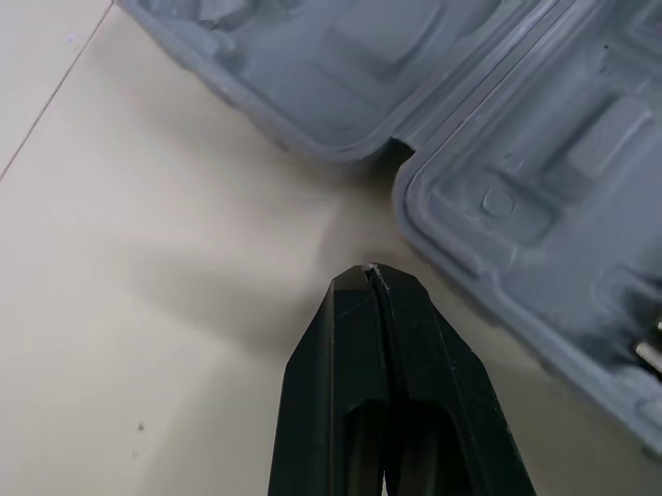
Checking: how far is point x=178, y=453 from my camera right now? about 103mm
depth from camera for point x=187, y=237 about 122mm
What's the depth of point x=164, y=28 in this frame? about 141mm
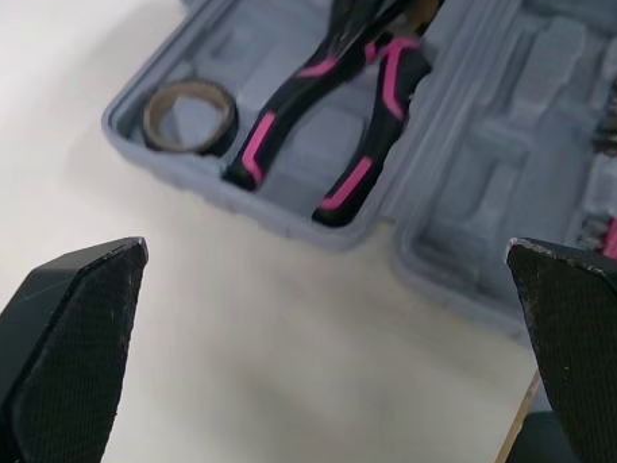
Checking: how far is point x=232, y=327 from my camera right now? about 195mm
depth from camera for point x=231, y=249 about 210mm
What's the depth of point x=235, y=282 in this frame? about 203mm
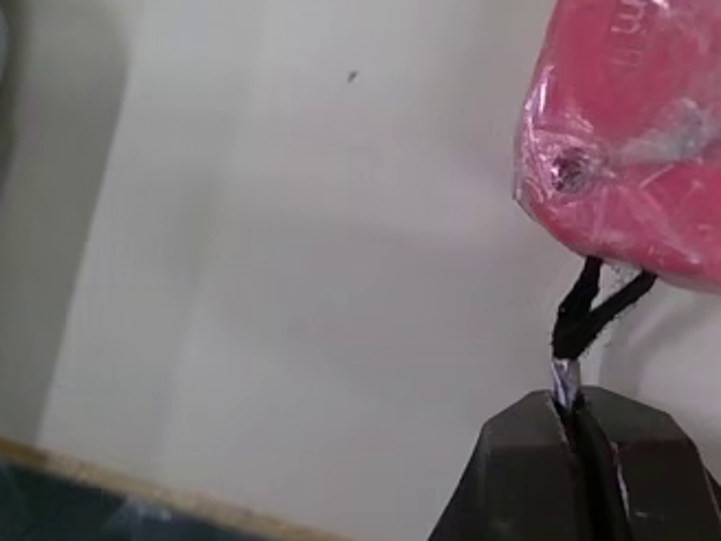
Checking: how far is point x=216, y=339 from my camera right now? about 121mm
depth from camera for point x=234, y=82 about 126mm
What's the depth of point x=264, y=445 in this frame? about 115mm
